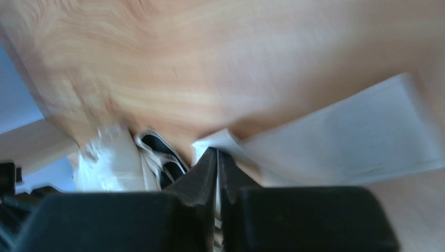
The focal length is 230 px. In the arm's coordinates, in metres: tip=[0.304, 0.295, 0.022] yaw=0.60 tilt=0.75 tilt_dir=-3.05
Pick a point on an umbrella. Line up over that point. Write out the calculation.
Umbrella: at (335, 131)
Where the gripper would land: (219, 145)
Gap right in the image ≈ 0.067 m
Gap up in the image ≈ 0.039 m
Image right, in the arm's axes = (cos(yaw), sin(yaw)) = (cos(0.60), sin(0.60)) = (0.825, 0.565)
Image up, in the arm's axes = (-sin(yaw), cos(yaw)) = (-0.565, 0.825)
Move = gap right · image right + gap up · image up = 0.067 · (0.825, 0.565) + 0.039 · (-0.565, 0.825) = (0.033, 0.070) m
New position = tip + move = (0.304, 0.295) + (0.033, 0.070) = (0.337, 0.365) m
Distance to move = √(0.033² + 0.070²) = 0.077 m
Lined up before the move (within 0.02 m)? 0.077 ≥ 0.02, so no
